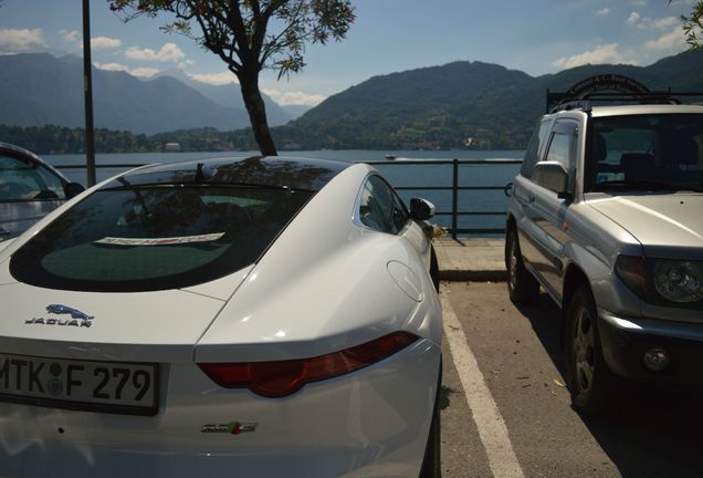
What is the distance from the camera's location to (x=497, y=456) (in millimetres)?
3100

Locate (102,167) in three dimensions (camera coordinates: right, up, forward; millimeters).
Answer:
(-4028, 1152, 9562)

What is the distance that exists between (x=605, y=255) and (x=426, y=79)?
76872 millimetres

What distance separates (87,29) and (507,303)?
18.7 feet

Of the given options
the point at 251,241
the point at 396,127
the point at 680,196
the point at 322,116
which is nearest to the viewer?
the point at 251,241

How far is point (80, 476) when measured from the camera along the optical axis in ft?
5.49

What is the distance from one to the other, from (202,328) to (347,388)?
18.0 inches

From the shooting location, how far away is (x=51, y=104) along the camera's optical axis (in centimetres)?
5991

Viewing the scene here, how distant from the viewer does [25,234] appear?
2561 millimetres

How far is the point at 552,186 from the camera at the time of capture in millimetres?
4223

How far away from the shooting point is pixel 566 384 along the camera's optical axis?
4.02 meters

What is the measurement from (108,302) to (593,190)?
3.29m

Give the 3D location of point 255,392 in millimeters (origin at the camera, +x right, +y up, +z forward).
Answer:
(-265, -424, 1639)

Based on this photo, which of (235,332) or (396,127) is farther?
(396,127)

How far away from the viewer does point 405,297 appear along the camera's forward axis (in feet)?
7.30

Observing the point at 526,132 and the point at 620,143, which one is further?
the point at 526,132

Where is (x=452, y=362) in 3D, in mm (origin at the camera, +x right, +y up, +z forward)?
(766, -933, 4480)

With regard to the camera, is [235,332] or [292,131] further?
[292,131]

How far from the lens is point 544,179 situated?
14.1ft

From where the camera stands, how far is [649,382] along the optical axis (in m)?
2.85

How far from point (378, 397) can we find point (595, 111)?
3.60m

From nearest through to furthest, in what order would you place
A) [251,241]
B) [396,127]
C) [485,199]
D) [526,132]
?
[251,241] → [485,199] → [526,132] → [396,127]

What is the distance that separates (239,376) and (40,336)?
0.60 m
